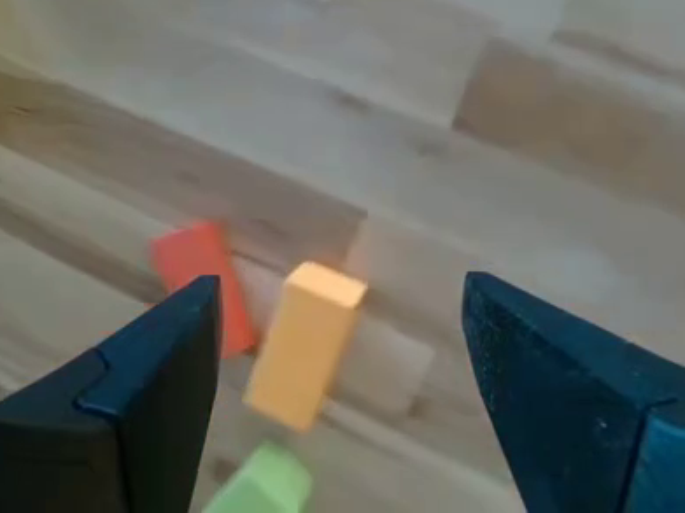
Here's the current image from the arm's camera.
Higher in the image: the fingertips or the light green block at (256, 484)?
The fingertips

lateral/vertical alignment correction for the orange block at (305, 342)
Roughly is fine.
Left 6 mm, then down 78 mm

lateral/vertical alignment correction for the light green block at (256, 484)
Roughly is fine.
Left 27 mm, then down 146 mm

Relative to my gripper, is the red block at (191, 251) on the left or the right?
Left

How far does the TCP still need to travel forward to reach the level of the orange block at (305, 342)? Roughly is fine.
98 mm

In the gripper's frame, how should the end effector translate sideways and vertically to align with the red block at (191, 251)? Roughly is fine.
Left 56 mm, then down 55 mm

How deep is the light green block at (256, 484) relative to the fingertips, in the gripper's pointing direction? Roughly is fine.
91 mm

